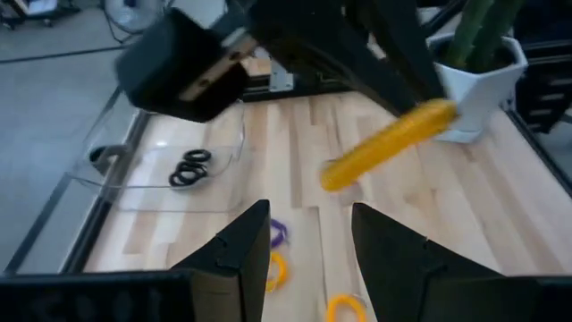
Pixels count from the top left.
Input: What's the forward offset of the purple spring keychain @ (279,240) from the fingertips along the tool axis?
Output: 27.0 centimeters
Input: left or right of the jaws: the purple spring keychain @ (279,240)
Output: Left
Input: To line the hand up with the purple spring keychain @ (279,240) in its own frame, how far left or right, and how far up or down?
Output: 2.5 centimeters to the left; 19.9 centimeters down
